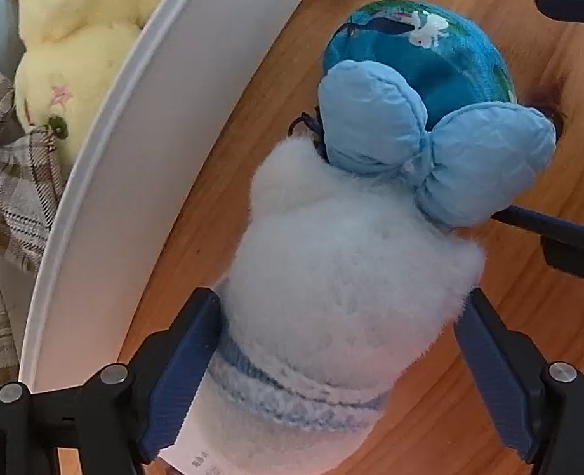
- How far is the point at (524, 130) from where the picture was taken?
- Looks like 78 millimeters.
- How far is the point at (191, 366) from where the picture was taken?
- Looks like 95 millimeters.
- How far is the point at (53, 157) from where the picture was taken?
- Looks like 125 millimeters.
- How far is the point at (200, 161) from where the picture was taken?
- Looks like 162 millimeters.
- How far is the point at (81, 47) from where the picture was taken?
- Looks like 117 millimeters.
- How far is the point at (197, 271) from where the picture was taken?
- Looks like 174 millimeters.
